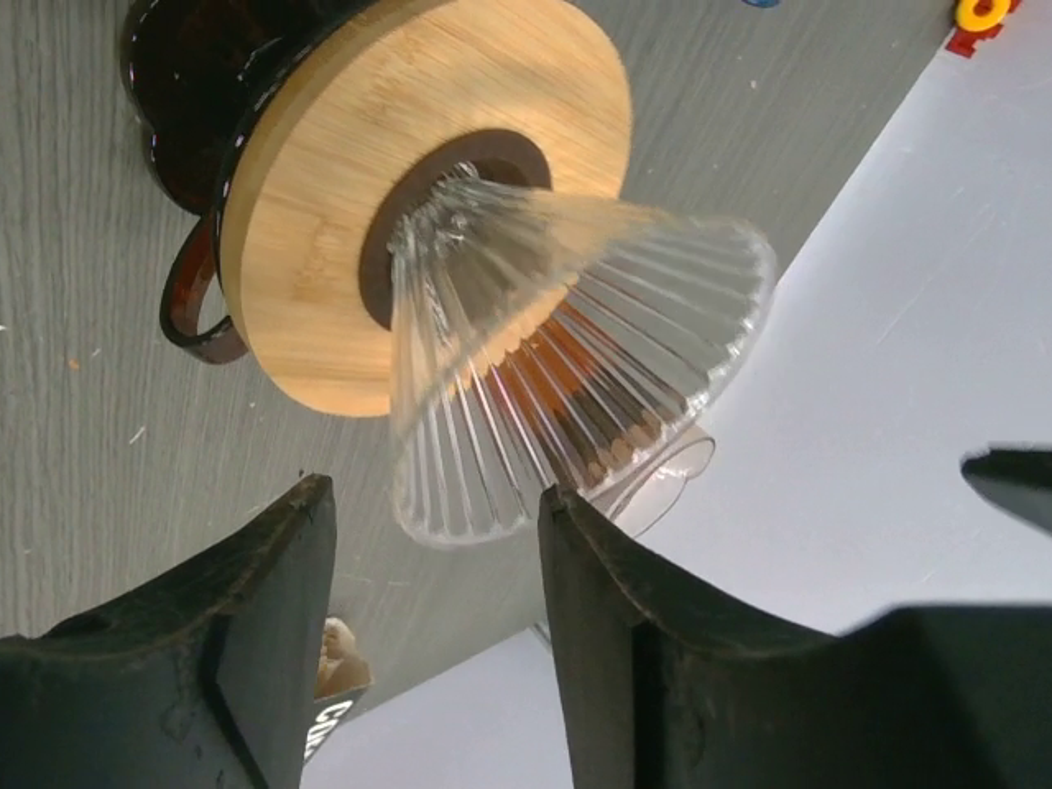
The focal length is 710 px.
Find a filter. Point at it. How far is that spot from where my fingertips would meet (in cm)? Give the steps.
Where the fingertips would meet: at (435, 489), depth ≈ 14.9 cm
Filter: at (582, 303), depth ≈ 18.3 cm
Forward = object depth - fingertip depth = 18.3 - 14.9 = 3.4 cm
Right of the fingertips ≈ 3.7 cm
Down from the fingertips ≈ -4.4 cm
Straight-line distance = √(forward² + right² + down²) = √(3.4² + 3.7² + (-4.4)²) = 6.7 cm
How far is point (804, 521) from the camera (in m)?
0.647
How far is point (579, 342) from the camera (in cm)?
18.6
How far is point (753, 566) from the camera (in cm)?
69.1
